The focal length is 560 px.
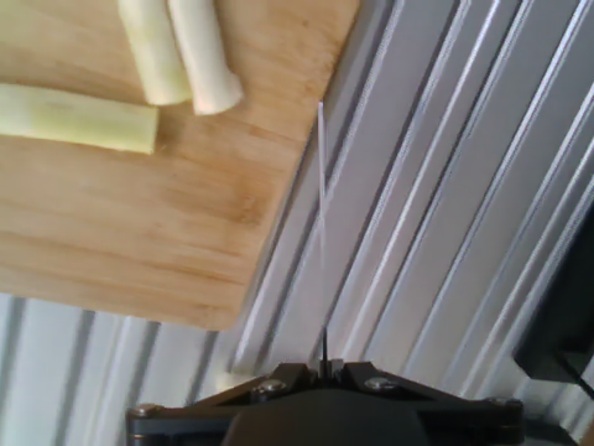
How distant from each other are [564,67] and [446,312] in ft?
0.620

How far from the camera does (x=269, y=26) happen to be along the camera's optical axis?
31.8cm

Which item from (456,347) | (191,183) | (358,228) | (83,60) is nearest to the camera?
(83,60)

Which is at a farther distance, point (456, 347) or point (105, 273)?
point (456, 347)

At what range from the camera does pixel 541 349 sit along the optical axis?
1.371 feet

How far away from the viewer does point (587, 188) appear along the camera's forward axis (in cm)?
38.9

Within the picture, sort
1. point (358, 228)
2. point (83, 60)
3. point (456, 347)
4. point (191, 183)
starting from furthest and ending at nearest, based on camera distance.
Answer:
point (456, 347), point (358, 228), point (191, 183), point (83, 60)

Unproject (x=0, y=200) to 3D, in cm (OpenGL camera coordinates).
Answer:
(-17.1, 1.3, -33.8)

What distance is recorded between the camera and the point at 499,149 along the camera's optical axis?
0.373 metres

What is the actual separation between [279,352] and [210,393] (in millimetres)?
57

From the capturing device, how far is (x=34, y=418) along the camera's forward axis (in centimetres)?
39.9

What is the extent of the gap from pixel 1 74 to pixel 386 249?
254mm

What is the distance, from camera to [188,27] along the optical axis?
0.308 meters

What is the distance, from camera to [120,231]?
0.351 meters

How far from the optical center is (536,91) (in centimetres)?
36.3

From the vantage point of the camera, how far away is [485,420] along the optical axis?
0.373 ft

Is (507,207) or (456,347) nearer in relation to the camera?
(507,207)

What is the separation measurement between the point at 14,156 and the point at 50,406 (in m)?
0.177

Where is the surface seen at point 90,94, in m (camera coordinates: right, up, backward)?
(-0.115, 0.072, -0.323)

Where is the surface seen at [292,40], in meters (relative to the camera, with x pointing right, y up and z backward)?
(-0.002, 0.105, -0.323)

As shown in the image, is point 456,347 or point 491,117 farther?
point 456,347

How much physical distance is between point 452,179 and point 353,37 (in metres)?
0.118

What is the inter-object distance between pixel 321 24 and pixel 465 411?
259 mm
